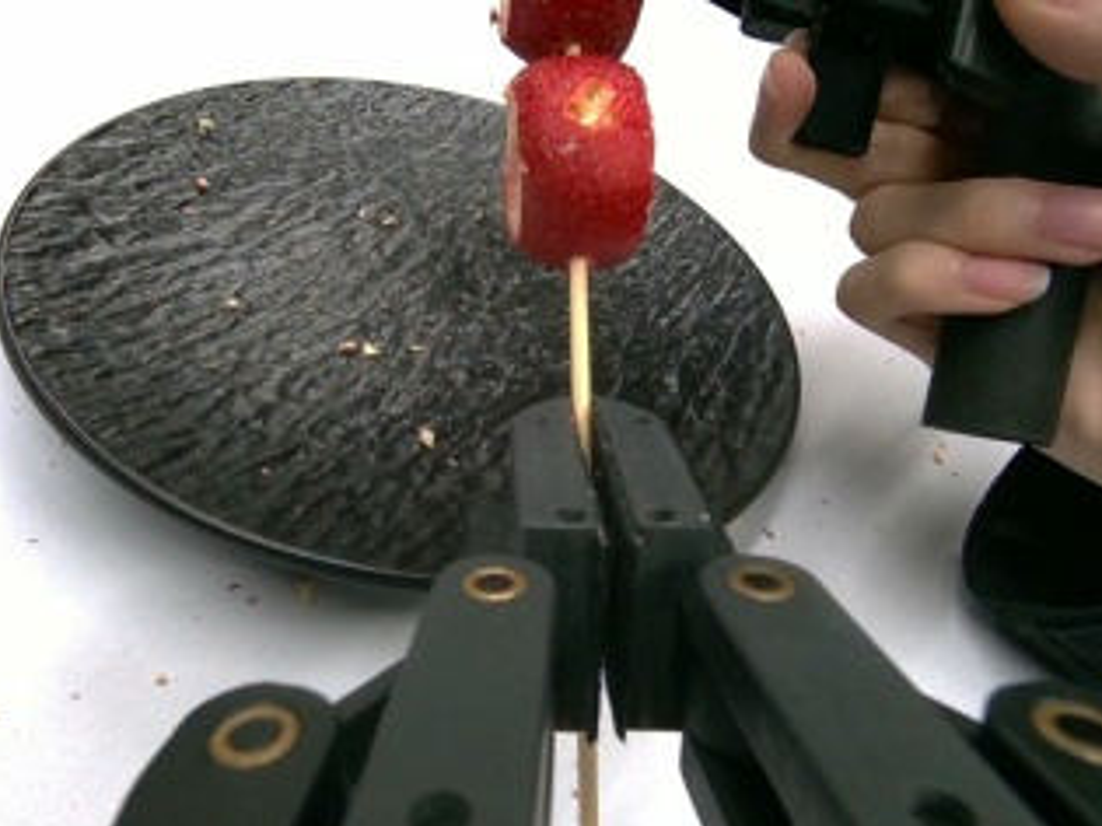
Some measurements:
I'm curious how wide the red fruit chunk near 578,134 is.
19mm
